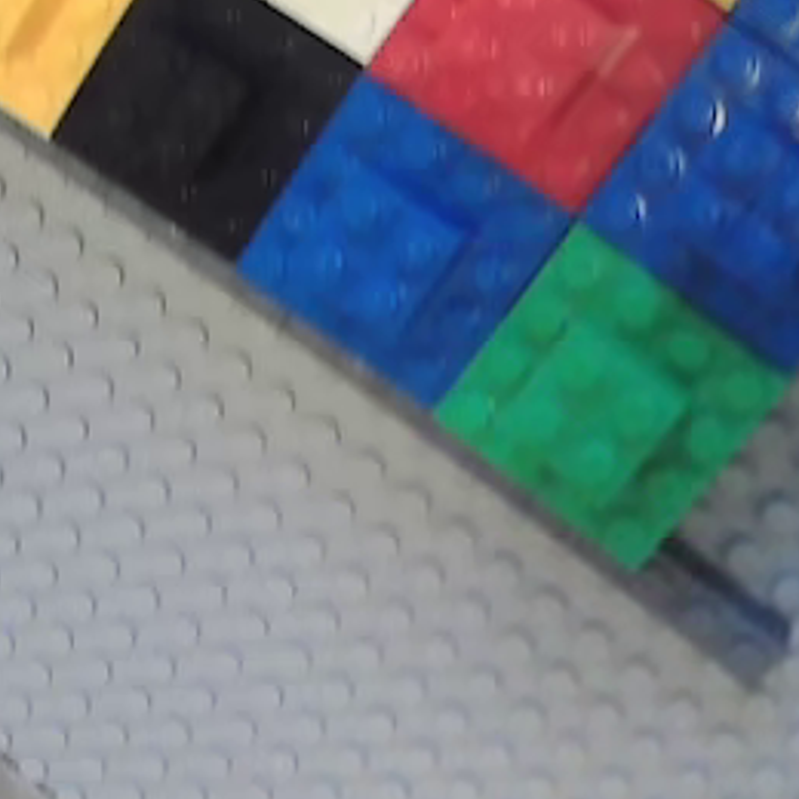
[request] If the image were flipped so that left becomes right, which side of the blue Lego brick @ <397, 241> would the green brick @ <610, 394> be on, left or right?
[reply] left
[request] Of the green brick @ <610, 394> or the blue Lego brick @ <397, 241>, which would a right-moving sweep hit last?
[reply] the green brick
